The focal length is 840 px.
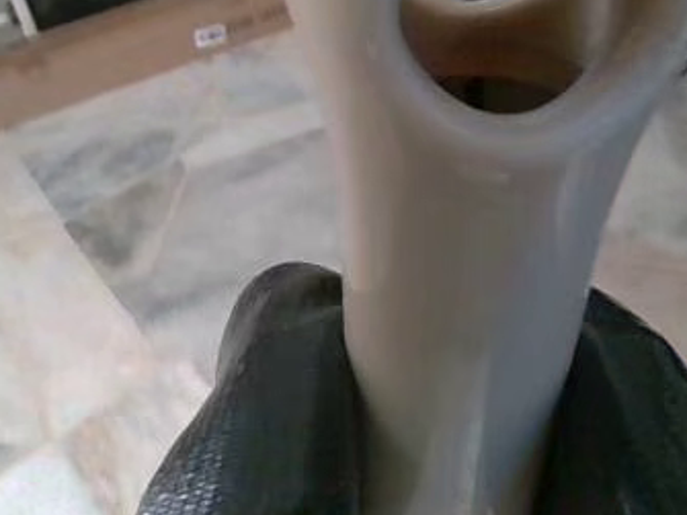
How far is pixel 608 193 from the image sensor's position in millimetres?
62

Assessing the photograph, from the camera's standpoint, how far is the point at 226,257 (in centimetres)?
105.4

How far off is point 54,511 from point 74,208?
1.390 ft

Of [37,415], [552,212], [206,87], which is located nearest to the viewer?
[552,212]

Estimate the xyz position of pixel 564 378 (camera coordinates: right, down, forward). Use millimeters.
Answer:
(20, 11, 75)

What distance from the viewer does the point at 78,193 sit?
3.771 ft

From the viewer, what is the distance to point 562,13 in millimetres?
63

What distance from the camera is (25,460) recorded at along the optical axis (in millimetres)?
907

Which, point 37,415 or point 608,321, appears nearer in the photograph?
point 608,321

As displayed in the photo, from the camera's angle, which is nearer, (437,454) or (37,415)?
(437,454)

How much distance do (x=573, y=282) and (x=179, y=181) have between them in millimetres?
1111

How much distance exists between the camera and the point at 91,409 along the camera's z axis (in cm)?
93.8

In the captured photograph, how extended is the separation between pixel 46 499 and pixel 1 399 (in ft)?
0.47

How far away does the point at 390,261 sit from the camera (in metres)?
0.06

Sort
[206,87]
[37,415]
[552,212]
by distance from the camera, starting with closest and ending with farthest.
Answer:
[552,212], [37,415], [206,87]

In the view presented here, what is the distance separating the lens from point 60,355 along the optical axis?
98.5 cm

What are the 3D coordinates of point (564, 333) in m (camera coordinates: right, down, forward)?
(0.019, 0.006, 0.070)

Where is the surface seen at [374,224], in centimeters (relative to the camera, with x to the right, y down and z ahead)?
(0.2, -0.3, 6.3)

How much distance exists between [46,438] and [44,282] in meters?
0.22

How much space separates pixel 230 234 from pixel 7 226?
1.002ft

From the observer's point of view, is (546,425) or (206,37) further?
(206,37)

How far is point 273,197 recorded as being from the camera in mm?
1110
